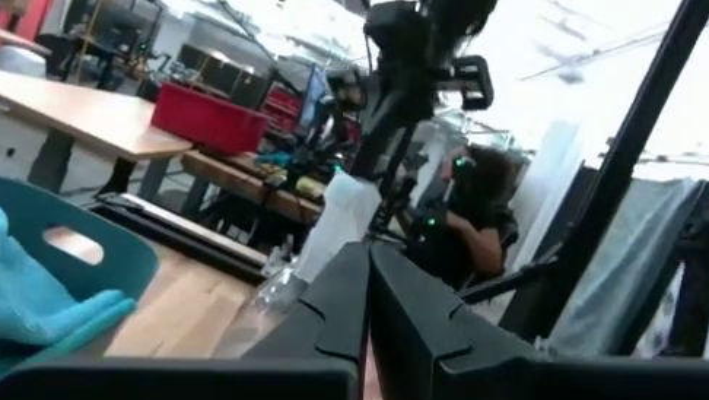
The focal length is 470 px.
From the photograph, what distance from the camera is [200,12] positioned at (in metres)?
5.048

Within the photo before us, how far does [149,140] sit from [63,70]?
365.1 cm

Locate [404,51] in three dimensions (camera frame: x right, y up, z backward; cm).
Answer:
(4.9, 14.7, -46.9)

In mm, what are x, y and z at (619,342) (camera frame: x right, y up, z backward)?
(1615, -869, -2991)

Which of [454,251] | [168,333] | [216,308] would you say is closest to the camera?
[168,333]

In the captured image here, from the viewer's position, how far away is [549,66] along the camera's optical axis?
483.0 centimetres

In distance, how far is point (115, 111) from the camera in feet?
6.518

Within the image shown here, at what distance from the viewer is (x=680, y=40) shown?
0.729 metres

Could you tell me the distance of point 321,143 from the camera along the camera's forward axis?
2.021 metres

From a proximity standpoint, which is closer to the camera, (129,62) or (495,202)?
(495,202)

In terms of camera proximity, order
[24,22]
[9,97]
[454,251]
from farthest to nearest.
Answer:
[24,22] → [454,251] → [9,97]

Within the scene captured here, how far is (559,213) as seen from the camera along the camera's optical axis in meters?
4.038

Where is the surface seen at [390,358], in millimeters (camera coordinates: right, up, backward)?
(6, -28, -85)

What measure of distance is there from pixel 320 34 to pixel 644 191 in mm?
3463

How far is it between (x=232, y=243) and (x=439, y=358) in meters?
0.864

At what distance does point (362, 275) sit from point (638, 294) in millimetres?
3431

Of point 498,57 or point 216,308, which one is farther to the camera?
point 498,57

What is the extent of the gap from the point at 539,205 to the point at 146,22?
421.8cm

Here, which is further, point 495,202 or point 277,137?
point 277,137

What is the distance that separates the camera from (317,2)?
5083 millimetres

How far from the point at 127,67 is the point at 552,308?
493.1 centimetres

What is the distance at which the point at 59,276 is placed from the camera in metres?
0.426

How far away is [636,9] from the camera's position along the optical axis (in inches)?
146.02
